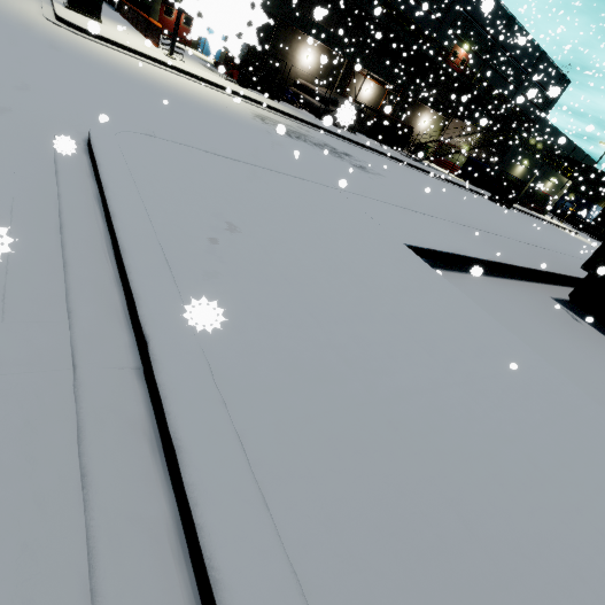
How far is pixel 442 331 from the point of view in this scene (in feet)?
15.3

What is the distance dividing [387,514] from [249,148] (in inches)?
372

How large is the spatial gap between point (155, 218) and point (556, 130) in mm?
99936

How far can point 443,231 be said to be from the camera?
33.5 feet

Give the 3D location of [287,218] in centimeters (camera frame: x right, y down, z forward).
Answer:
(-23, -132, 565)

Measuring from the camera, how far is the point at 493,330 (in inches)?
216

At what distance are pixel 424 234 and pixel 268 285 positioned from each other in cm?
617

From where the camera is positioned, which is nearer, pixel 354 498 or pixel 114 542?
pixel 114 542

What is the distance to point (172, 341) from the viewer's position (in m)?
2.57

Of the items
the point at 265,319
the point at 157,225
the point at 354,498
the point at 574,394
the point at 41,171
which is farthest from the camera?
the point at 574,394

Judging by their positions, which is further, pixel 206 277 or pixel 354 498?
pixel 206 277

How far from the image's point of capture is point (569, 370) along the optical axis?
6.86 metres

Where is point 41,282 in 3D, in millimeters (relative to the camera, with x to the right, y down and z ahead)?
(-2054, -162, 2899)

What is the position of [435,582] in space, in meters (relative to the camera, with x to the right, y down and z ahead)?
(0.71, 1.48, 2.02)

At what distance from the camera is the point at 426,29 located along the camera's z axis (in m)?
31.7

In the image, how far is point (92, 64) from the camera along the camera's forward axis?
33.0 feet

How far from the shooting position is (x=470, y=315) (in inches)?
221

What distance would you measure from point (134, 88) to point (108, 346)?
10.1 m

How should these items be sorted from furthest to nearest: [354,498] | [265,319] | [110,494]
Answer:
[265,319]
[354,498]
[110,494]

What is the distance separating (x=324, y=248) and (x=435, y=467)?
331cm

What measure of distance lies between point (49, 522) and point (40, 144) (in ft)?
16.2

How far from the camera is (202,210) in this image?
15.0 ft

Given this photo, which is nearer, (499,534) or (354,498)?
(354,498)
